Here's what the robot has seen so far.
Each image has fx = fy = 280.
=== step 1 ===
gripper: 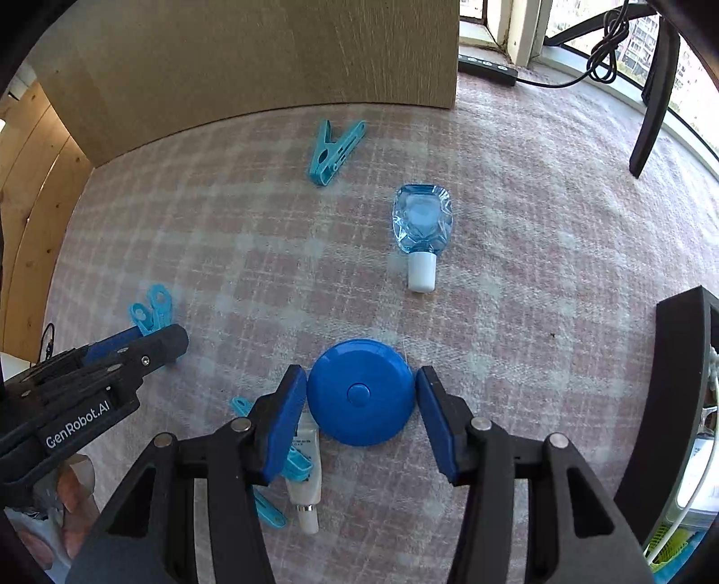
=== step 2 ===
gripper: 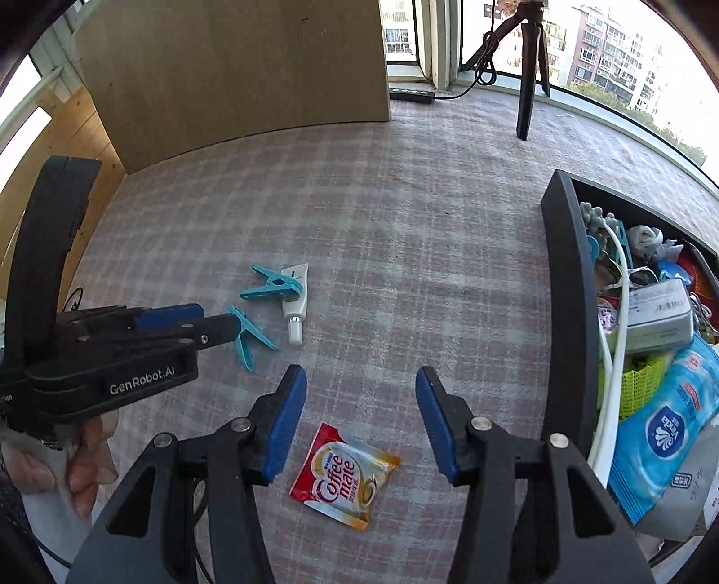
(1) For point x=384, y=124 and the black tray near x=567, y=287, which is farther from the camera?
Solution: Point x=384, y=124.
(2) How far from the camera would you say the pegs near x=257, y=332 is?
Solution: 7.6 inches.
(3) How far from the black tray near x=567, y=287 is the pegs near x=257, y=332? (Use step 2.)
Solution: 9.0 inches.
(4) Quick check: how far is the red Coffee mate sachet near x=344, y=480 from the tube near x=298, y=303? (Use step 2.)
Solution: 5.0 inches.
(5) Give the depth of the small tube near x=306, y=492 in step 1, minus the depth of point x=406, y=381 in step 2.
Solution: -2.5 inches.
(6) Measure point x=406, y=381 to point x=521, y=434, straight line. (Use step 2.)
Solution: 3.7 inches.
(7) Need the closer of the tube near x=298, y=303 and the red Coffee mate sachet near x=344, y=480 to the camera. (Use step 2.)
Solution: The red Coffee mate sachet.
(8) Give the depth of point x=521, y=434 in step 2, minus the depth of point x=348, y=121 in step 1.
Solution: -1.0 inches.
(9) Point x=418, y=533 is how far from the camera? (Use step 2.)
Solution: 5.5 inches.
